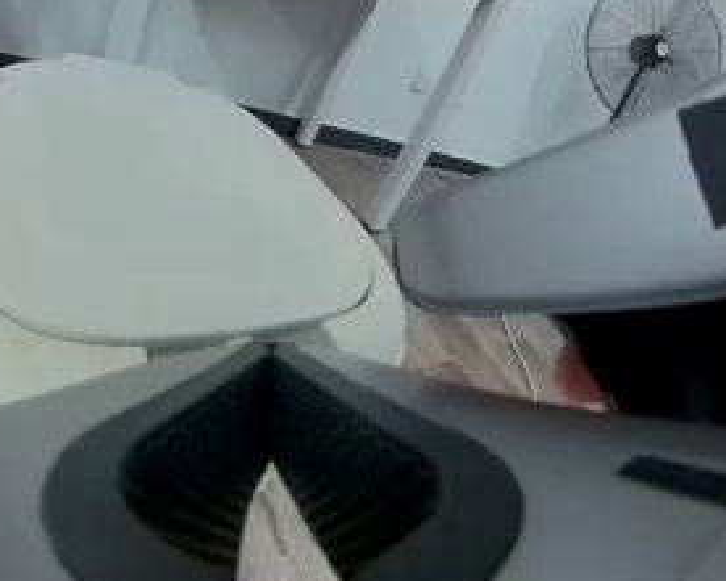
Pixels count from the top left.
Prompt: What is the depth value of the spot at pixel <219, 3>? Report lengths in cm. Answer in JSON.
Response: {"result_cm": 88.0}

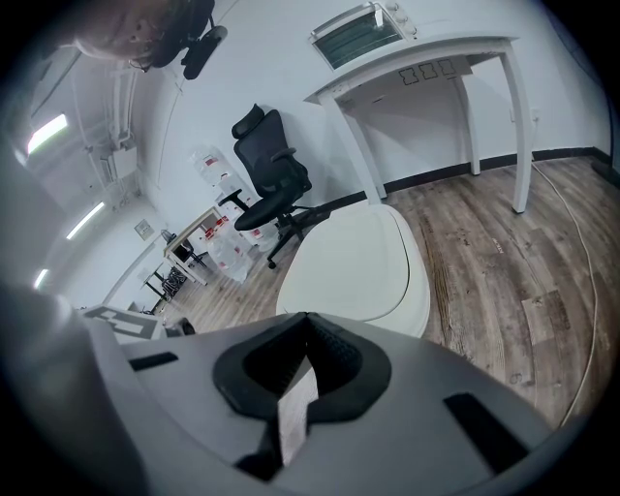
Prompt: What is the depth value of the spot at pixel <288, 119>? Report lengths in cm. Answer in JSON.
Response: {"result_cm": 92.9}

